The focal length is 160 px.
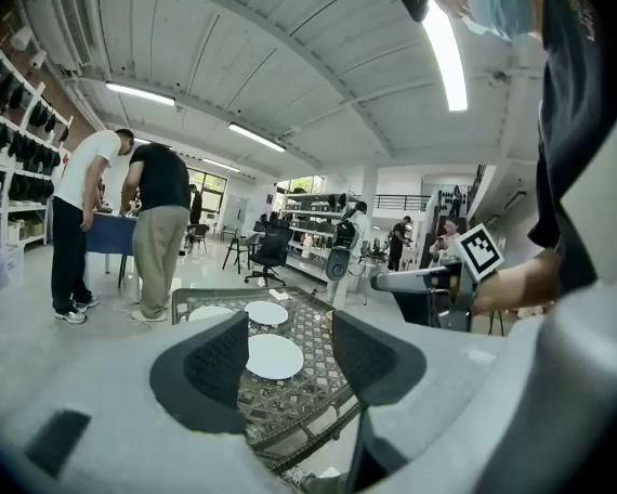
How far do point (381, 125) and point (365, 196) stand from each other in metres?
1.376

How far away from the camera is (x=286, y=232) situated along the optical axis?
279.9cm

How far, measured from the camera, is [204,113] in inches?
75.63

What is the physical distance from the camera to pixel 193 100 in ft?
5.576

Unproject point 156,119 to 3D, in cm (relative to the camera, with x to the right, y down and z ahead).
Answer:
(-339.2, -282.5, 209.0)

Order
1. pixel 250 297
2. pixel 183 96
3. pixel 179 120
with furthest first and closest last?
pixel 179 120 → pixel 183 96 → pixel 250 297

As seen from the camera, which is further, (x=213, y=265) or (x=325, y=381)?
(x=213, y=265)

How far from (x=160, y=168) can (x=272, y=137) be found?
2.887 meters

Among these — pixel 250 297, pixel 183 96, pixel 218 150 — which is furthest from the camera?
pixel 218 150

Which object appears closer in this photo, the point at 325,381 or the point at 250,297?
the point at 325,381

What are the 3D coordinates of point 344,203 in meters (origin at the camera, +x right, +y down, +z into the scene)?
(0.682, -0.806, 2.938)

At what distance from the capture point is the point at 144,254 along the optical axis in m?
0.806

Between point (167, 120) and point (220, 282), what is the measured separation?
380.6 centimetres

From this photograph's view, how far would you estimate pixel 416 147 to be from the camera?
8.069 ft

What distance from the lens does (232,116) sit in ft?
7.429

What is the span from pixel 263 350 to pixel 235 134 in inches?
161.79

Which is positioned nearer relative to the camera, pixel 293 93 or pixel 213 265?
pixel 293 93

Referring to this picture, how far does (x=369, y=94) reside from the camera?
4.689 ft

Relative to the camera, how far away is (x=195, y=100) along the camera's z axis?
172.5 centimetres

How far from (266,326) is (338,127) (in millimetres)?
3100

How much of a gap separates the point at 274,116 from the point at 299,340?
322.8 cm

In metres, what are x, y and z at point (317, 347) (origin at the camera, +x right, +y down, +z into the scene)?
(0.032, 0.305, 0.463)

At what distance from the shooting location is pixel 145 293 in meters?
0.860
